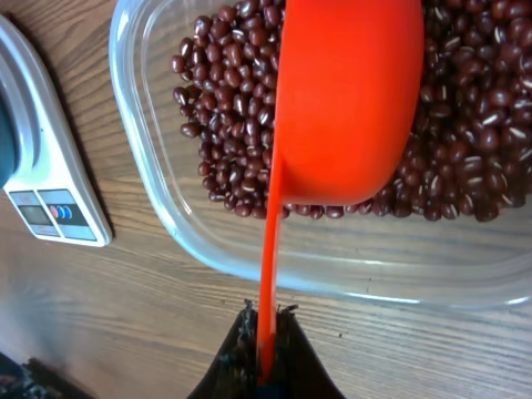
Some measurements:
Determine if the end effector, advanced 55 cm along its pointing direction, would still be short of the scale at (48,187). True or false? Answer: false
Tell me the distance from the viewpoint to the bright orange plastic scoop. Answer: approximately 8.8 cm
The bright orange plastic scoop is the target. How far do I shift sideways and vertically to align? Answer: right 1.9 cm, up 7.0 cm
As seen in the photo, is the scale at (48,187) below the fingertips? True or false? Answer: false
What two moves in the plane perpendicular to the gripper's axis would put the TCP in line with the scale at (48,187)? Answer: left 21.2 cm, down 5.7 cm
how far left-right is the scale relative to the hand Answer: left 21.2 cm
